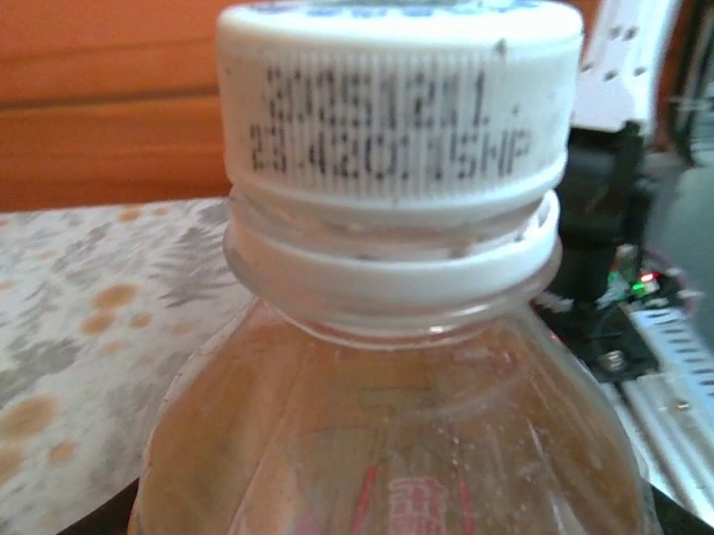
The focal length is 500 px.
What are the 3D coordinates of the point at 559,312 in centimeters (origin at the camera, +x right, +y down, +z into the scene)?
(16.4, 3.7, 39.6)

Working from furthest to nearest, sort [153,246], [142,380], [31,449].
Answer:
[153,246] > [142,380] > [31,449]

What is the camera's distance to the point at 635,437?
31.3 cm

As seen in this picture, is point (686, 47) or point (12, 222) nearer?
point (686, 47)

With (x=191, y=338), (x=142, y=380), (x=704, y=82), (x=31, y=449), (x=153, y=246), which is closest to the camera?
(x=31, y=449)

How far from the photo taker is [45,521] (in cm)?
30.5

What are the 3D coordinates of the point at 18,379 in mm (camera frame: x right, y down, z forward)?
(-272, 90, 410)

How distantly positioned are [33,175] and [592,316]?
28.18 inches

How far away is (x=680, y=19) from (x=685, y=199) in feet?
0.706

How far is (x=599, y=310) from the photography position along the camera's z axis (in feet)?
1.282

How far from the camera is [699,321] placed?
15.54 inches

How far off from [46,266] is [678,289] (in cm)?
62.9

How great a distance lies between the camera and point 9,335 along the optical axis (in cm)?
45.6

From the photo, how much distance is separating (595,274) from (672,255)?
15.7 centimetres

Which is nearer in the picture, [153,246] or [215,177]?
[153,246]

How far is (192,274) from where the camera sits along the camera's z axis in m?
0.515

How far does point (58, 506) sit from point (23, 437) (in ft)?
0.246

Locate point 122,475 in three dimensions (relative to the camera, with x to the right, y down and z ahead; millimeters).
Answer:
(-152, 135, 326)

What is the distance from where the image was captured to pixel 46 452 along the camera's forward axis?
0.347m

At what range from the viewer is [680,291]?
419 mm

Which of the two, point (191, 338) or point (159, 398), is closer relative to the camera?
point (159, 398)

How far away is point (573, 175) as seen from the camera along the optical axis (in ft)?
1.122

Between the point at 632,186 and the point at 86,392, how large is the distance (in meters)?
0.428
